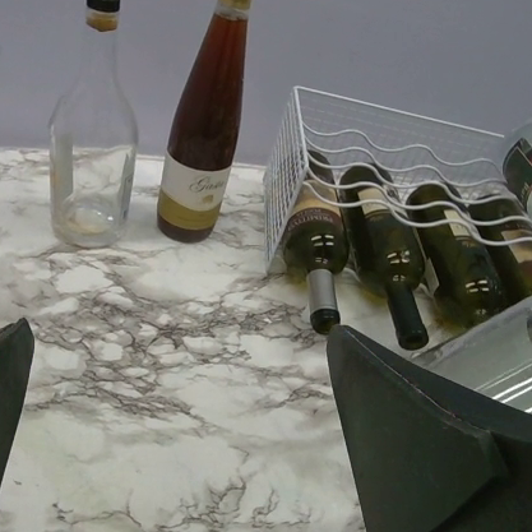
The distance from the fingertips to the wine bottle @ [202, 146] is 15.8 inches.
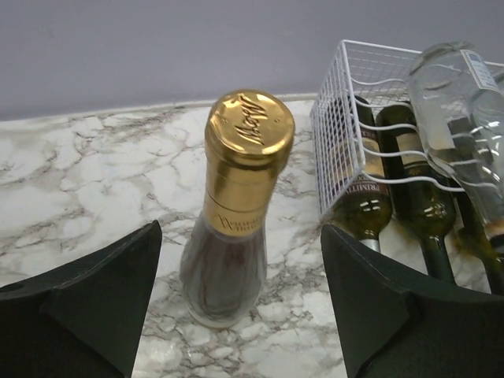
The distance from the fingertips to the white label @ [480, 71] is 14.2 inches.
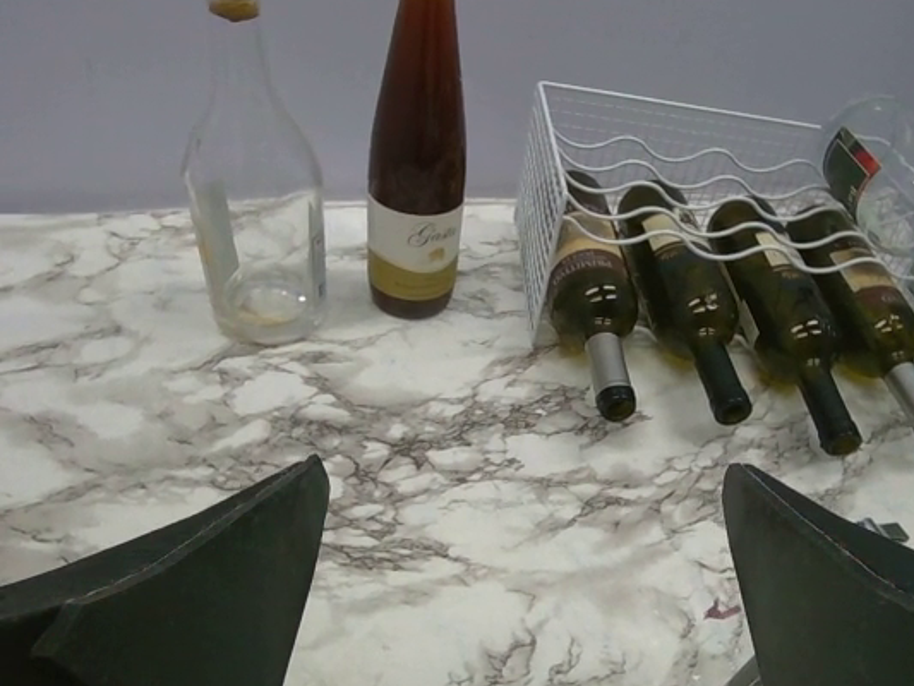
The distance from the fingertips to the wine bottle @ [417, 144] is 15.4 inches.
